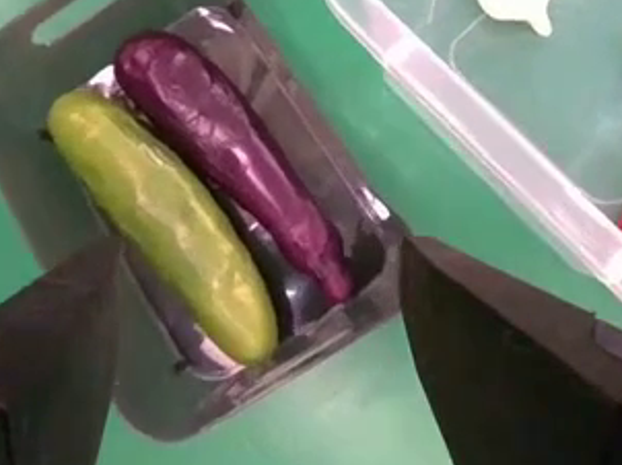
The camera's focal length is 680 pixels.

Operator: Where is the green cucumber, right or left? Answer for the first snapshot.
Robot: Left
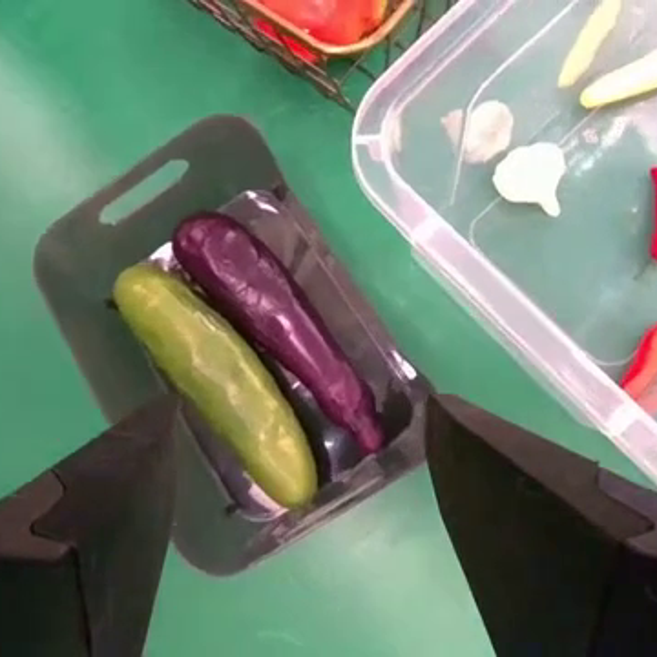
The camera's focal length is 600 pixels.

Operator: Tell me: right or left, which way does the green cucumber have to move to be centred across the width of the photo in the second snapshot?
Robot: Right
